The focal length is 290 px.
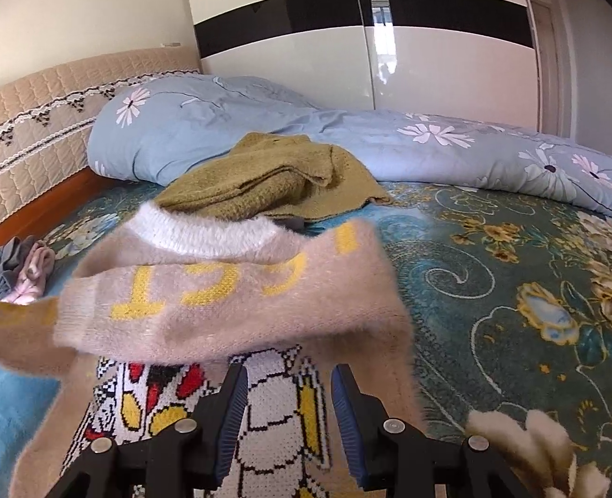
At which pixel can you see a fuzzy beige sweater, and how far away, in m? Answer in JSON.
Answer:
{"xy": [224, 302], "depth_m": 0.209}

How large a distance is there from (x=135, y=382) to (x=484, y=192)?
1.867 ft

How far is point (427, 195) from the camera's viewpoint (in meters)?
0.443

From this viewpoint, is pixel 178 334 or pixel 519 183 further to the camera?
pixel 519 183

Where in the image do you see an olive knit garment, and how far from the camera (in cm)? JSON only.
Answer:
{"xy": [271, 185], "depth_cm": 36.8}

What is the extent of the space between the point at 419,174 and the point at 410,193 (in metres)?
0.060

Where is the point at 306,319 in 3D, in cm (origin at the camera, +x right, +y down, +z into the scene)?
(0.0, 4.6, 18.4)

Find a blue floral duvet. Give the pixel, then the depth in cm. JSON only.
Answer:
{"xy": [375, 138], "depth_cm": 60.7}

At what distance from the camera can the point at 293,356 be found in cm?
18.4

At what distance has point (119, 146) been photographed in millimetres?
748

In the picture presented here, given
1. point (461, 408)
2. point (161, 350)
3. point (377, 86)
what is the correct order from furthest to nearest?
point (377, 86) → point (161, 350) → point (461, 408)

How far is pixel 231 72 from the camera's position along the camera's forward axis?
1.639 m

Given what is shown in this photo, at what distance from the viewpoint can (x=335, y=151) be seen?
51.2 centimetres

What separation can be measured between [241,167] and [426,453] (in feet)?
1.252

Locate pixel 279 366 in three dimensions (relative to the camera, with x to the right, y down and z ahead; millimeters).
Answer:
(-17, 78, 178)

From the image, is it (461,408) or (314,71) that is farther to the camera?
(314,71)

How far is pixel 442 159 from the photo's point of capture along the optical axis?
1.532 ft

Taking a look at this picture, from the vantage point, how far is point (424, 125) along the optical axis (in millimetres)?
695

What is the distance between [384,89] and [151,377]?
5.808ft

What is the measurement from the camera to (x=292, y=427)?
0.139 m

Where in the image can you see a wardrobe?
(375, 48)
